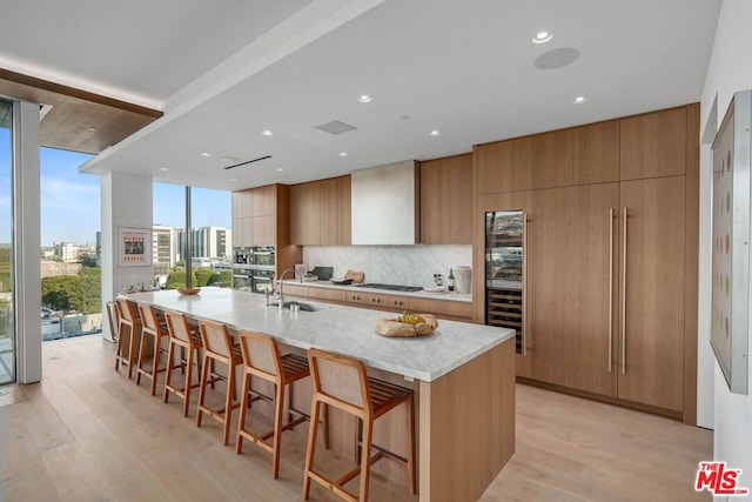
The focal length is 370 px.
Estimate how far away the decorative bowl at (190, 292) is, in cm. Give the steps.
Endpoints: (178, 291), (200, 291)
True size ≈ 26.6 cm
Apparent size = 200 - 178 = 22 px
Distance = focal length · true size / apparent size = 370 · 26.6 / 22 = 447.4 cm
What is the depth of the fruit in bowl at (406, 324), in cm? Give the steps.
Endpoints: (375, 325), (438, 325)
True size ≈ 39.5 cm
Apparent size = 438 - 375 = 63 px
Distance = focal length · true size / apparent size = 370 · 39.5 / 63 = 232.0 cm
